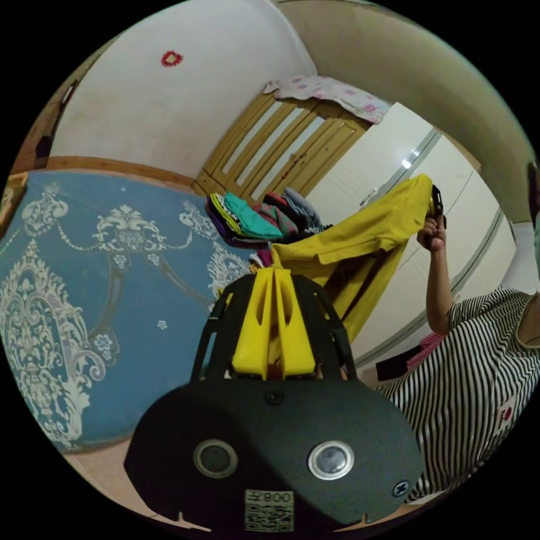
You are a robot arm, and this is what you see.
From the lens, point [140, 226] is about 2 feet away.
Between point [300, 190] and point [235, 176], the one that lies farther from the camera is point [235, 176].
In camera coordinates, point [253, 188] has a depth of 8 feet.
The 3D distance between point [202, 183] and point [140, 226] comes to 10 feet.
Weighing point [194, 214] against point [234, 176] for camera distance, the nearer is point [194, 214].
